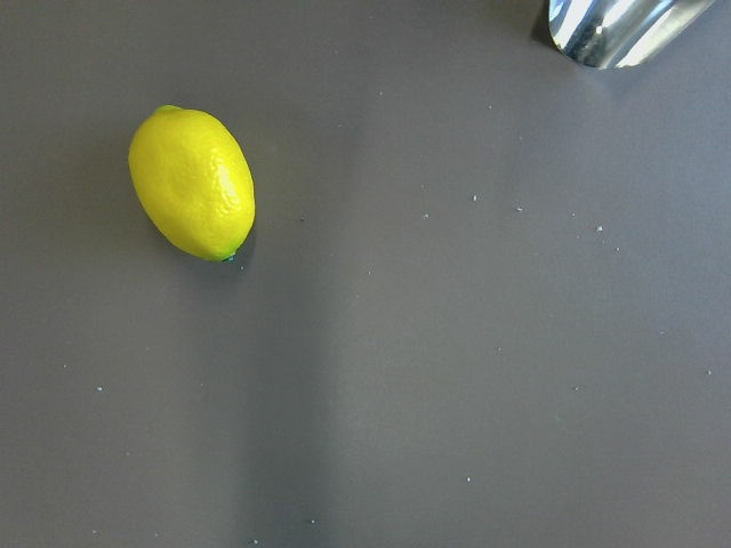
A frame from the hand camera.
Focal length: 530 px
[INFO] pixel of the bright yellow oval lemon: (192,182)
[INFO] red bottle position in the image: Red bottle not visible
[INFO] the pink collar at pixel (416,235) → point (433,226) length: Can't see any pink collar
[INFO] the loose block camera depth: No loose block in this image
